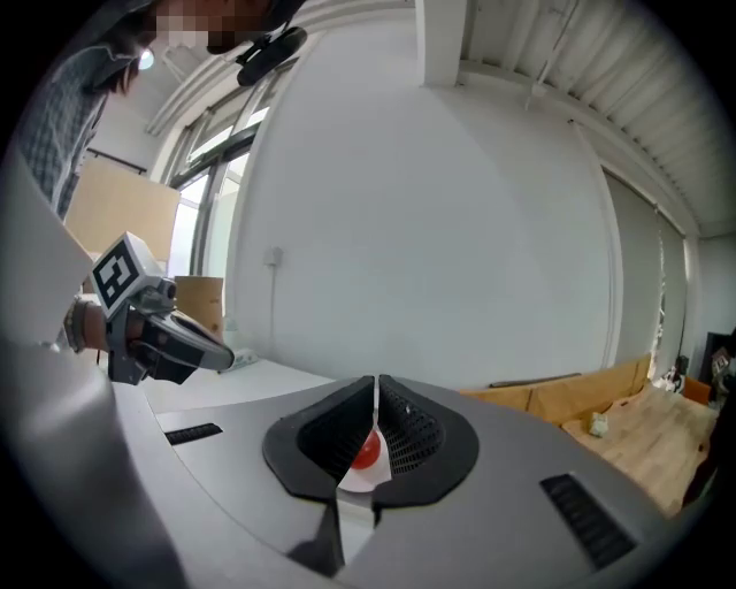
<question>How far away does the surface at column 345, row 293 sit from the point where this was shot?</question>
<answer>0.74 meters</answer>
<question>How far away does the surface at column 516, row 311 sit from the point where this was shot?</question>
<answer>0.63 meters</answer>
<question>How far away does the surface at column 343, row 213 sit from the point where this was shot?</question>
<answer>0.74 meters</answer>
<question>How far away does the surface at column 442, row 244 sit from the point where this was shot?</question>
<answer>0.68 meters</answer>
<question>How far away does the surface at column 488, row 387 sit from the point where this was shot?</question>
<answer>0.65 meters</answer>
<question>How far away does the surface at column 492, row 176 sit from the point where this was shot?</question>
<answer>0.63 meters</answer>
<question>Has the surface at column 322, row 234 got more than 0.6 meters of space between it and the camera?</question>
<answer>yes</answer>
